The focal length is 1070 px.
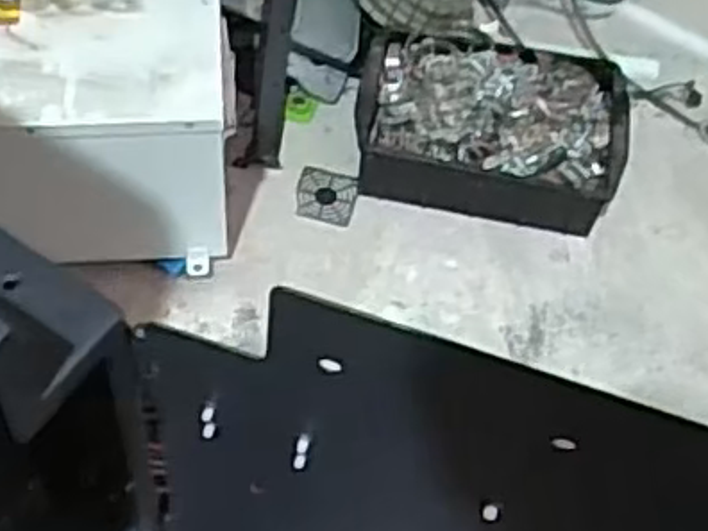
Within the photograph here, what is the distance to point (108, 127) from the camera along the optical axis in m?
0.822

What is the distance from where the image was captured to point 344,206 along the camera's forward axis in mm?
1014

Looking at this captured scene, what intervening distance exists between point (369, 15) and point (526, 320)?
350 mm

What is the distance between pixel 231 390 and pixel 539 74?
737mm

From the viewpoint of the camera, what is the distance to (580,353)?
0.955 m

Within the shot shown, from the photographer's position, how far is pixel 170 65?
84.0 cm

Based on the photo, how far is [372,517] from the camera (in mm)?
423

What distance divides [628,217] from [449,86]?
207 millimetres

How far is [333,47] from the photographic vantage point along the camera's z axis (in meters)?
1.085

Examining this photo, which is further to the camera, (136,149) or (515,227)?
(515,227)

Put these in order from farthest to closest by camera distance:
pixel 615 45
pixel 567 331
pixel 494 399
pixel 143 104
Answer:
pixel 615 45 > pixel 567 331 > pixel 143 104 > pixel 494 399

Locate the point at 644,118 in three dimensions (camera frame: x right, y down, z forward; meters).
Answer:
(0.285, -0.144, 1.082)

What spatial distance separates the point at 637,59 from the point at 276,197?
39.6cm

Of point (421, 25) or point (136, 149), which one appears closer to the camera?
point (136, 149)

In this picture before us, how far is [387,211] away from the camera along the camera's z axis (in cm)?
101.6

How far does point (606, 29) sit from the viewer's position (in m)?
1.133

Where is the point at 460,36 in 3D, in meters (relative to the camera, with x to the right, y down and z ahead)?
(0.101, -0.221, 1.050)

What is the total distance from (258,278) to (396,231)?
0.457ft

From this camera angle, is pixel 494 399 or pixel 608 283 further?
pixel 608 283

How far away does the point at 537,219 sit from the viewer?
3.253ft

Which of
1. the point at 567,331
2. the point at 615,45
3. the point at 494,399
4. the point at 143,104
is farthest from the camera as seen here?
the point at 615,45

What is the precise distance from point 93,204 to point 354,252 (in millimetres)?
254

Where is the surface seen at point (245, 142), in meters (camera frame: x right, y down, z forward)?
(-0.107, -0.120, 1.042)
